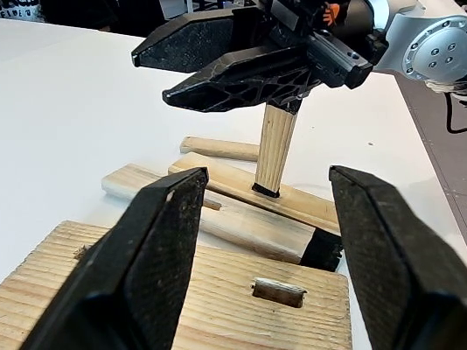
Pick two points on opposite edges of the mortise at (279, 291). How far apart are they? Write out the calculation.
Real span ≈ 3.7 cm
Opposite edges: (252, 284), (303, 298)
Span in the image = √((303 − 252)² + (298 − 284)²) = 53 px
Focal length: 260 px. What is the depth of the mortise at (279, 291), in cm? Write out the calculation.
Distance = focal length × real span / span in the image = 260 × 3.7 / 53 = 18.2 cm
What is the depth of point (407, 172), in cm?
35.0
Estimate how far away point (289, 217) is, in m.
0.254
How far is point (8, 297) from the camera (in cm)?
16.8
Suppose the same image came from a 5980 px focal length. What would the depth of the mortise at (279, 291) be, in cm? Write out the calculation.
Distance = focal length × real span / span in the image = 5980 × 3.7 / 53 = 417.5 cm
